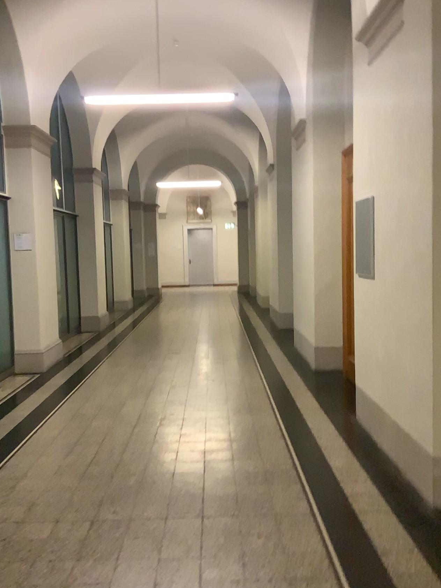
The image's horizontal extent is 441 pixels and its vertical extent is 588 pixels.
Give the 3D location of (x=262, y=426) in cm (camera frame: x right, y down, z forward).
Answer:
(34, 107, 455)

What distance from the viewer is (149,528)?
296 cm

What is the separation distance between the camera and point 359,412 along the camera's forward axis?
15.7 ft

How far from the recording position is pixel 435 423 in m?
3.11

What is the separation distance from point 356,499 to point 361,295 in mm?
1823

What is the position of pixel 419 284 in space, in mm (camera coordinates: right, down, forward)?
(1125, -53, 3171)

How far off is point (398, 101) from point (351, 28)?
4.81 ft

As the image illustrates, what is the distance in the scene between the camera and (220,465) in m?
3.78

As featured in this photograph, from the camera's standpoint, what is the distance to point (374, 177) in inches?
157

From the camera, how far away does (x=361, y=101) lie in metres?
4.31

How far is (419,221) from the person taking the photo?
10.3 feet

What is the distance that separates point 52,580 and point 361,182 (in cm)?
337

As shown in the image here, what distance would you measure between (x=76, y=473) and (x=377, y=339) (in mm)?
2307

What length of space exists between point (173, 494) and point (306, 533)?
0.87 m

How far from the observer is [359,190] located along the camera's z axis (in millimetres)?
4409

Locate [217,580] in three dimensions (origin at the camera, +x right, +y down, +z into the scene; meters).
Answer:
(-0.01, 1.27, 2.50)

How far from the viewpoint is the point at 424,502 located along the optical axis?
10.3 ft
